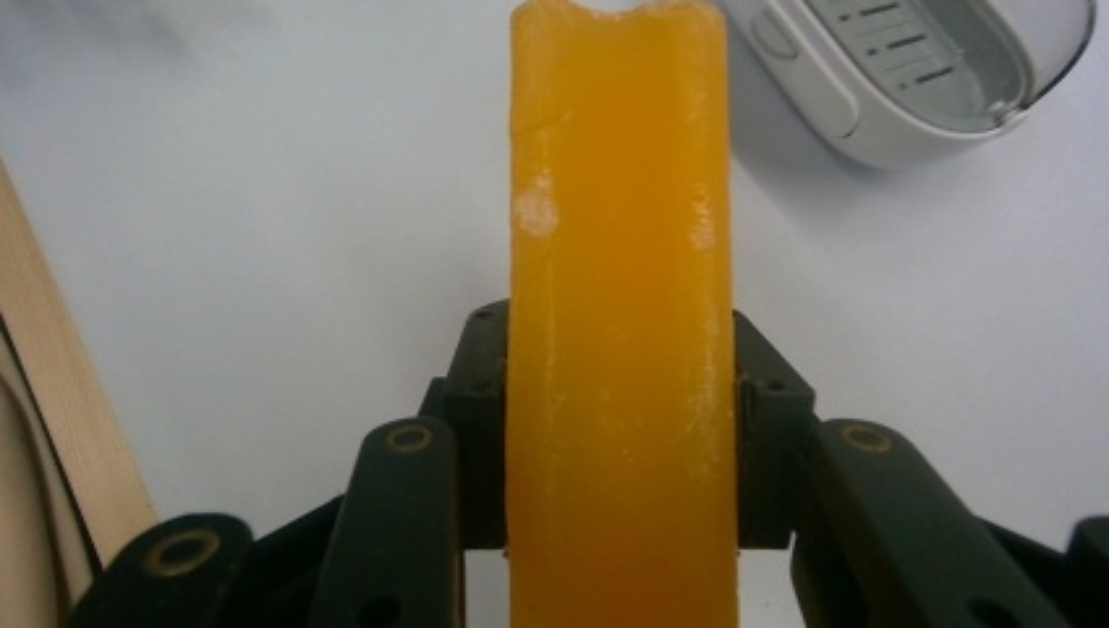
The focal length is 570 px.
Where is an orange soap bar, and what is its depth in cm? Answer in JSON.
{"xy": [621, 370], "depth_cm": 7.4}
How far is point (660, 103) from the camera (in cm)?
7.7
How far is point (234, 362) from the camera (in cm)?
20.2
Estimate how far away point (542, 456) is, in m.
0.074
